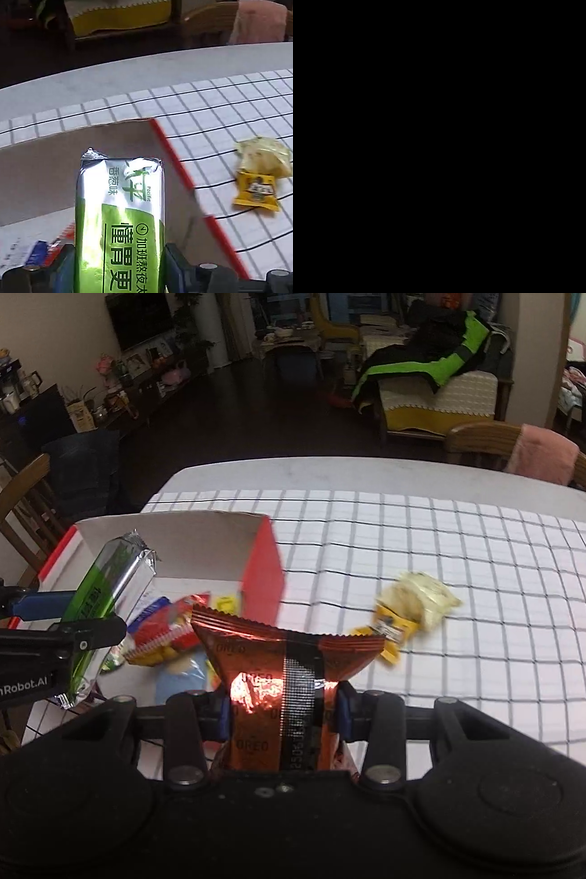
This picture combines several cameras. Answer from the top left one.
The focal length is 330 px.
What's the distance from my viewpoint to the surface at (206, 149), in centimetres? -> Approximately 44.9 cm.
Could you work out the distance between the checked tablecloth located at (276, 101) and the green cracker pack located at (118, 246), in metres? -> Approximately 0.491 m.
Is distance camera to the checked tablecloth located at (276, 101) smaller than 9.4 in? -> No.
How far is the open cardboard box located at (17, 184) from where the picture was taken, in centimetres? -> Approximately 31.4 cm.
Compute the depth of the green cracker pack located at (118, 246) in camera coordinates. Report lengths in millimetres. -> Approximately 131 mm.
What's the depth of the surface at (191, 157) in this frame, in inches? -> Approximately 17.2 in.
